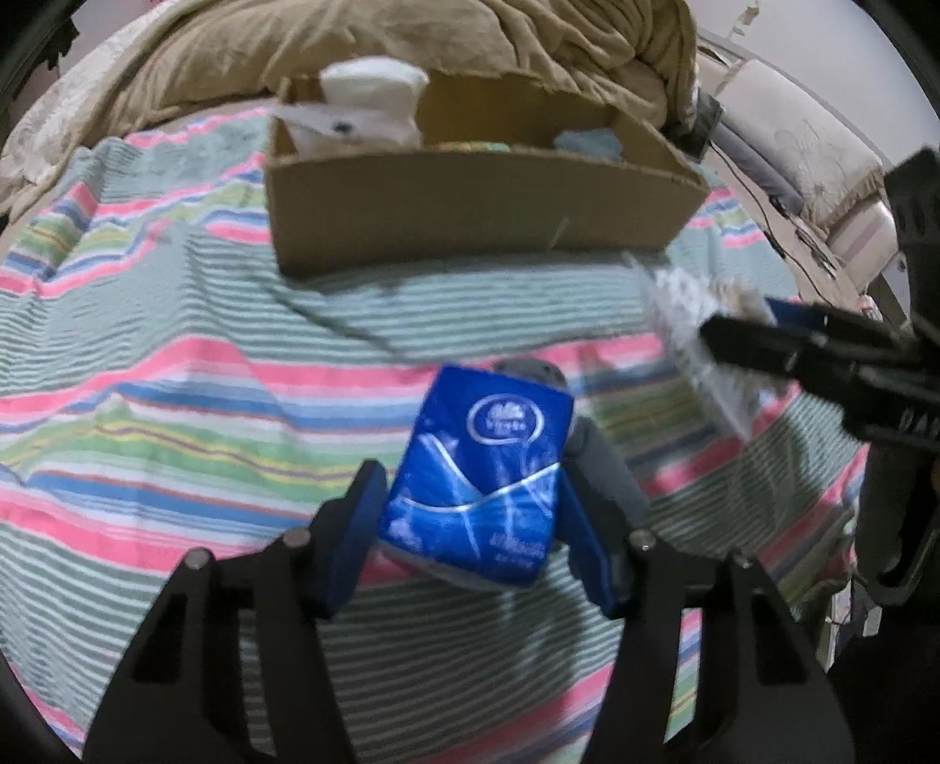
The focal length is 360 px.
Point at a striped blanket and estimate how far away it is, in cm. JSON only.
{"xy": [177, 353], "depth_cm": 10.4}
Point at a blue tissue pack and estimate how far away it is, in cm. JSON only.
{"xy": [479, 471], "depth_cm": 10.4}
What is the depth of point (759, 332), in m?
0.095
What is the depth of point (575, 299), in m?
0.184
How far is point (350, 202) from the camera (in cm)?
12.2
